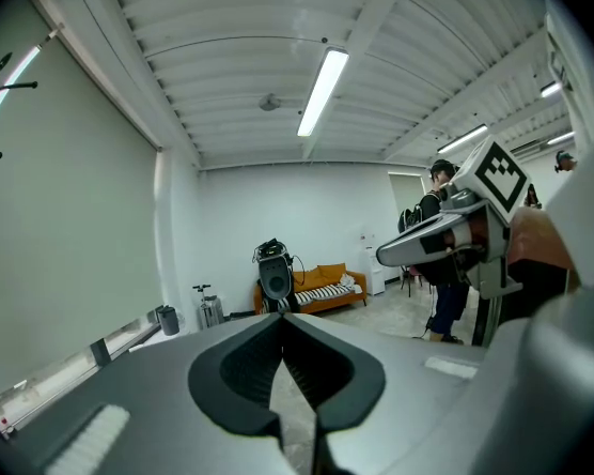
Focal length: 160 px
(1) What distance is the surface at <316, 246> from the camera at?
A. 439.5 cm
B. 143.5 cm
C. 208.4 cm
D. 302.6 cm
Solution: D
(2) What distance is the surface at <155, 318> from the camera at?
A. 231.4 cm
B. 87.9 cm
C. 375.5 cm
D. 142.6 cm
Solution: D
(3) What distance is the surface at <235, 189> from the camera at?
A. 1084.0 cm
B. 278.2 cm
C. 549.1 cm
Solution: B
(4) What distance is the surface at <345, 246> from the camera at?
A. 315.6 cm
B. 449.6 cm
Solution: A
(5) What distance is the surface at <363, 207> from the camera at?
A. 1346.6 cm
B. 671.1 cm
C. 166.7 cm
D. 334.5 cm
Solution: D
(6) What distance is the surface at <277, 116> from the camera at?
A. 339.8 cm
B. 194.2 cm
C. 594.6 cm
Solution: B
